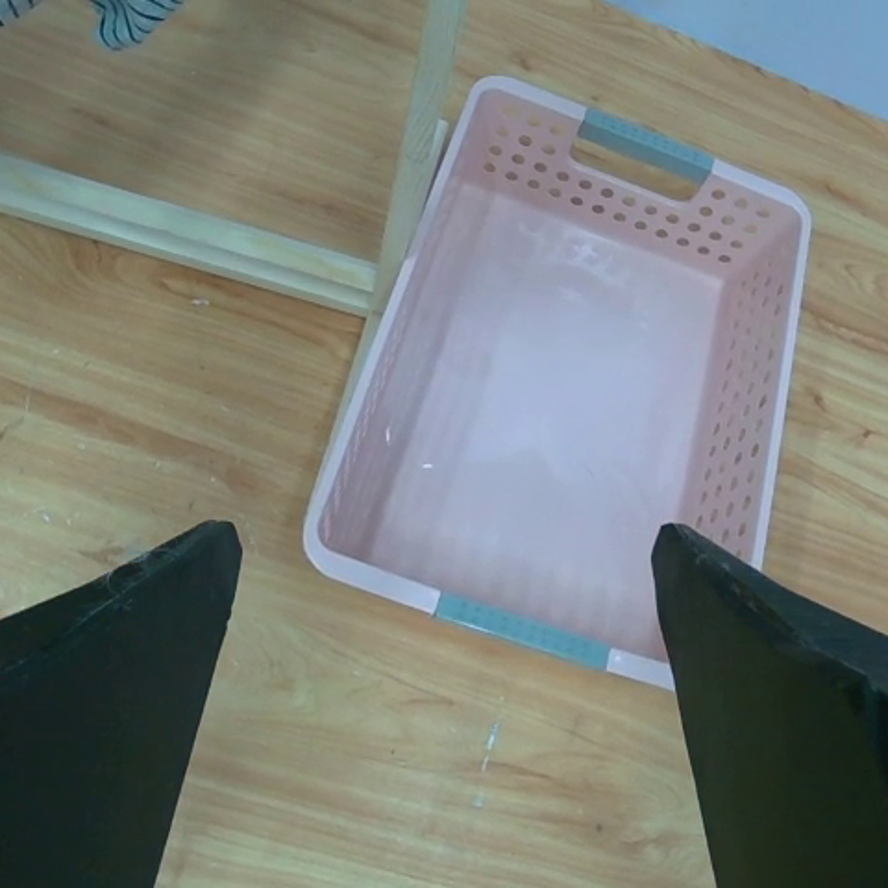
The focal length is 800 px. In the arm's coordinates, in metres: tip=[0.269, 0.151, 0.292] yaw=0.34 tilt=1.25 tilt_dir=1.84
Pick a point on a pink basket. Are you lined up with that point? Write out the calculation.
Pink basket: pixel (790, 333)
Going straight down, the gripper lands at: (355, 674)
Offset right in the picture ≈ 0.219 m
Offset up in the picture ≈ 0.173 m
Picture right, in the arm's axes = (cos(yaw), sin(yaw)) = (cos(0.34), sin(0.34)) = (0.943, 0.333)
Picture up, in the arm's axes = (-sin(yaw), cos(yaw)) = (-0.333, 0.943)
Move = offset right × picture right + offset up × picture up = 0.219 × (0.943, 0.333) + 0.173 × (-0.333, 0.943) = (0.149, 0.236) m
New position = tip + move = (0.269, 0.151) + (0.149, 0.236) = (0.418, 0.387) m
Length of the move = √(0.149² + 0.236²) = 0.279 m
Lined up (within 0.02 m)? 0.279 ≥ 0.02, so no
